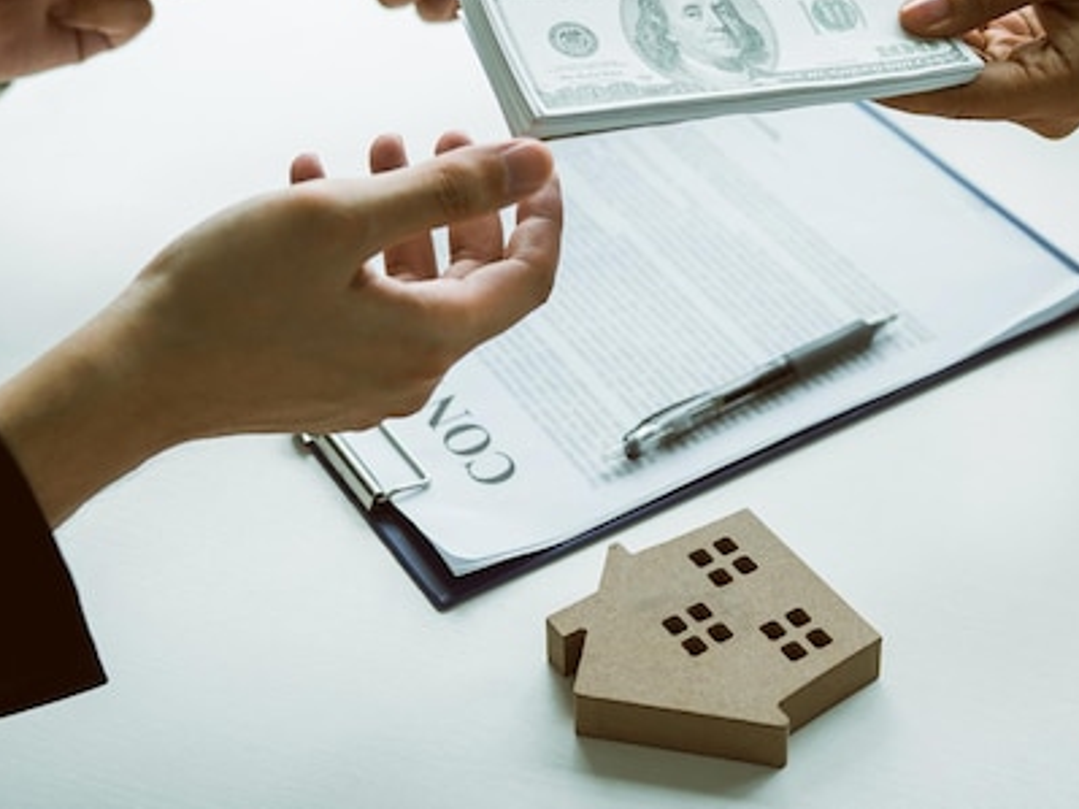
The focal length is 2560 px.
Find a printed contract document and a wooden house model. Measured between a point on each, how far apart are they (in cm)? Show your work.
Printed contract document: pixel (707, 320), depth ≈ 100.7 cm
Wooden house model: pixel (712, 645), depth ≈ 85.8 cm
Gap across the image ≈ 10.5 cm
Depth gap = 100.7 − 85.8 = 14.9 cm
Distance = √(gap across the image² + depth gap²) = √(10.5² + 14.9²) = 18.2 cm
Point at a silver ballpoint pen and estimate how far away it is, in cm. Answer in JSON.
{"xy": [750, 385], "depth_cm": 97.4}
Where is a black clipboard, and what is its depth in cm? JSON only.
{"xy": [496, 574], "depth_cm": 91.1}
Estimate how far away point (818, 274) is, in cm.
103.1
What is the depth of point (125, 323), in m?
0.86
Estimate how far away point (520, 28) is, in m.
0.94
